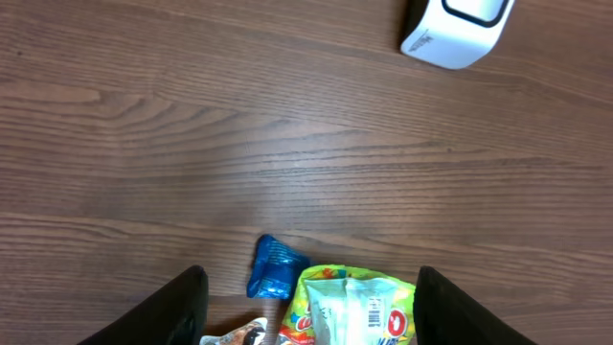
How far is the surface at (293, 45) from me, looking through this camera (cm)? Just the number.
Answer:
34.2
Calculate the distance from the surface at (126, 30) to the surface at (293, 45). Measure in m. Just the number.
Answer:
0.168
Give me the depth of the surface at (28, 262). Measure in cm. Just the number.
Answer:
28.5
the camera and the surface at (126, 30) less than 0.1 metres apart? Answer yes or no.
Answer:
no
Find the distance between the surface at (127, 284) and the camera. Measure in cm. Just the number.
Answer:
30.3
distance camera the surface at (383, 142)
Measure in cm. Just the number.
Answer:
36.4
